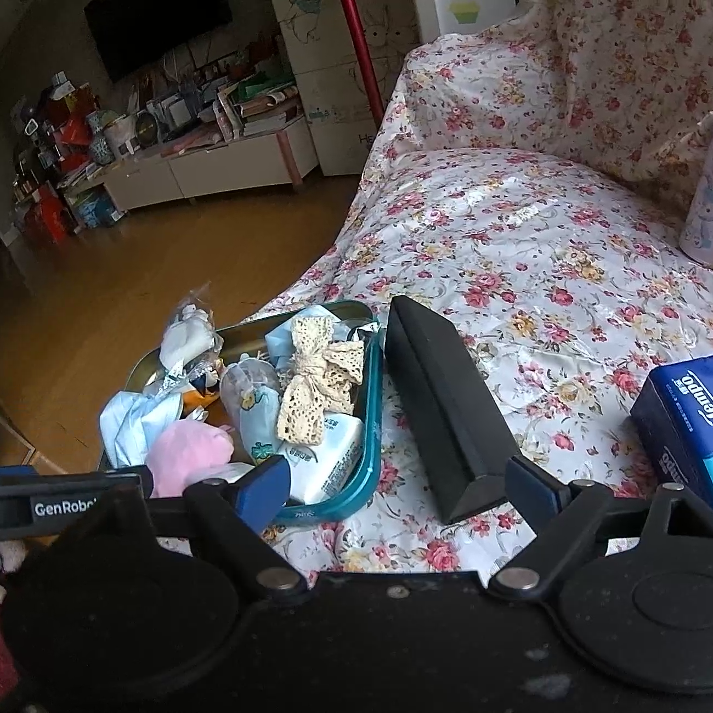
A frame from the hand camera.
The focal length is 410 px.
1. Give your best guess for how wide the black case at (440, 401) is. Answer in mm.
about 62 millimeters
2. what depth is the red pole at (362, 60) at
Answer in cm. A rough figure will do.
about 83 centimeters
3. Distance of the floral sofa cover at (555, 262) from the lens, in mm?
about 402 millimeters
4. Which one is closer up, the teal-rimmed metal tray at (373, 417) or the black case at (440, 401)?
the black case
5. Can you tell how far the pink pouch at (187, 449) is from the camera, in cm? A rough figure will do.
about 27 centimeters
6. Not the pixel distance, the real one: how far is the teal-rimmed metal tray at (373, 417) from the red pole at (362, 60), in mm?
about 977 millimeters
